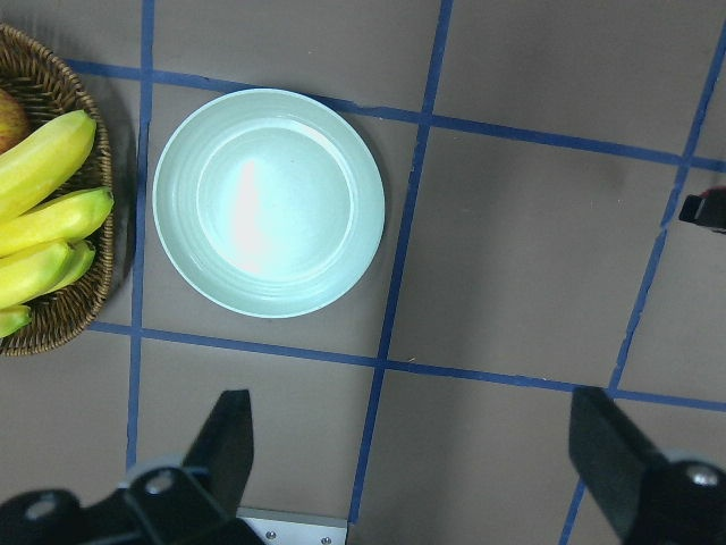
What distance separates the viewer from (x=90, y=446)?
0.542 meters

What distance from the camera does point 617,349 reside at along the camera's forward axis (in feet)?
1.724

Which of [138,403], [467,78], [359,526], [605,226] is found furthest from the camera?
[359,526]

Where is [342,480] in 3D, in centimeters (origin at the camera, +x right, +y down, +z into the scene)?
(-3.2, 22.2, 56.1)

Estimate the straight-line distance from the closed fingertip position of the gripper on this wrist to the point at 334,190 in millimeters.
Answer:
329

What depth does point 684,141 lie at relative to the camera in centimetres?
46.9

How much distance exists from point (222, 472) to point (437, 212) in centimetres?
38.7

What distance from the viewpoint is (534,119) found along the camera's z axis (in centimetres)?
46.0

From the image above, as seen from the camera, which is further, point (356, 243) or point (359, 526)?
point (359, 526)

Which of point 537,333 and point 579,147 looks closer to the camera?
point 579,147

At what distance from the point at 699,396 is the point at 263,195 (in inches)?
18.91

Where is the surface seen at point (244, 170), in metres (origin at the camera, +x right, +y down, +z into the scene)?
(-0.110, -0.086, 0.459)

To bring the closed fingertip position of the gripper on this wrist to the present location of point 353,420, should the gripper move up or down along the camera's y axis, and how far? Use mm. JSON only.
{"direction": "down", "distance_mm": 114}

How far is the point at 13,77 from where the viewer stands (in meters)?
0.431

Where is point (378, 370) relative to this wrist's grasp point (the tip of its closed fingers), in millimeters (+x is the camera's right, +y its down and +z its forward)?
(-5, 60, 366)

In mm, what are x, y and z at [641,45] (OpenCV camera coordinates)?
(227, -189, 445)

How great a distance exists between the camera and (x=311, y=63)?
1.451 feet

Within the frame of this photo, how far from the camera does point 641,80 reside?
45.3 centimetres

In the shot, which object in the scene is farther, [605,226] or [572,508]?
[572,508]

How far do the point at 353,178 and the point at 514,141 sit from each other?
0.145 m

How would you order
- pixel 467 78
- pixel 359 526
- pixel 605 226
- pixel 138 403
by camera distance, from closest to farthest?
pixel 467 78, pixel 605 226, pixel 138 403, pixel 359 526

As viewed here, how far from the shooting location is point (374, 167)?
44.6 centimetres

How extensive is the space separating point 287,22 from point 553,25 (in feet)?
0.719

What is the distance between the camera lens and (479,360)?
525mm

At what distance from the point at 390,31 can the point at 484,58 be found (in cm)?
8.2

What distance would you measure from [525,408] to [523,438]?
0.036 m

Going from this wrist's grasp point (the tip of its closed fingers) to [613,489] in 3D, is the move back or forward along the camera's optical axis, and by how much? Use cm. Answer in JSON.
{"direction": "back", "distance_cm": 4.1}
